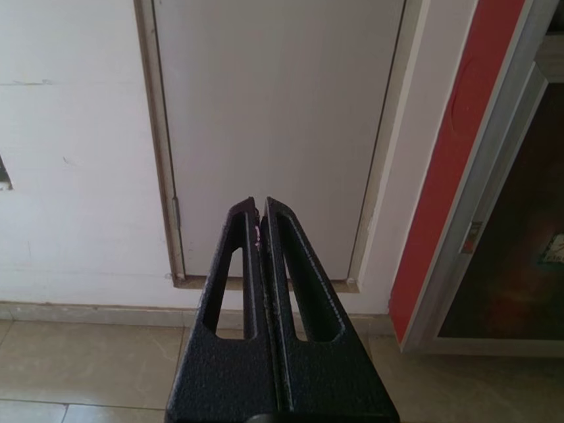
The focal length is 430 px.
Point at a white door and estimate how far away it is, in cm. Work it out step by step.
Position in the image: (273, 120)
Opposite edges: (168, 134), (377, 134)
Size in the image = 377 - 168 = 209 px
Actual size: about 50.2 cm
Distance from the camera = focal length * actual size / size in the image = 430 * 50.2 / 209 = 103.3 cm
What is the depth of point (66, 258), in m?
1.323
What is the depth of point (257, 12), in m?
0.876
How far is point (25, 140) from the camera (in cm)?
107.3
